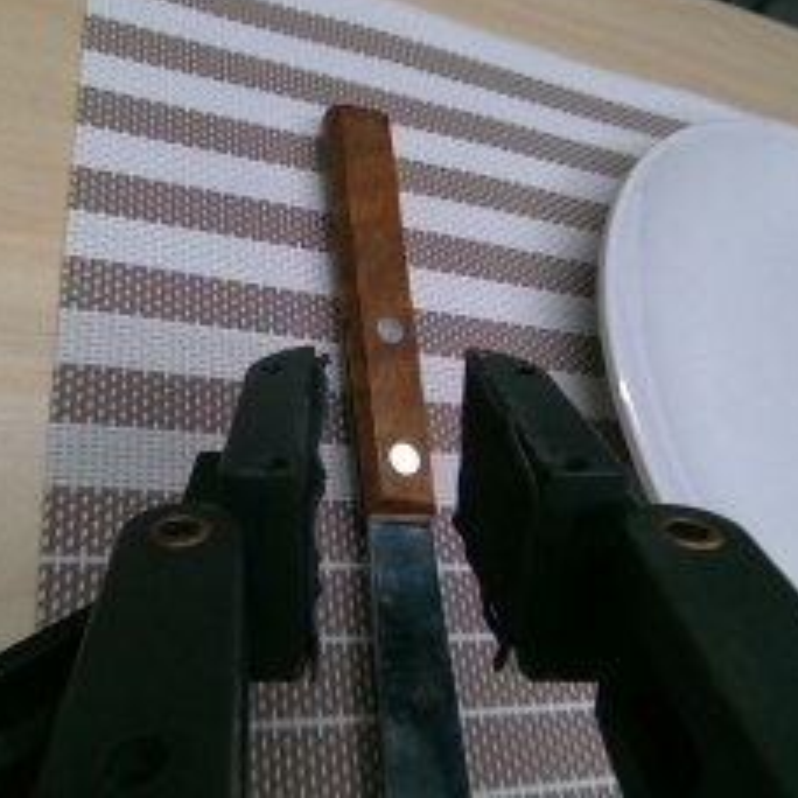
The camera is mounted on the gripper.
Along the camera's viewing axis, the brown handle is 14.0 cm out.
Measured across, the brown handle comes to 1.4 cm.
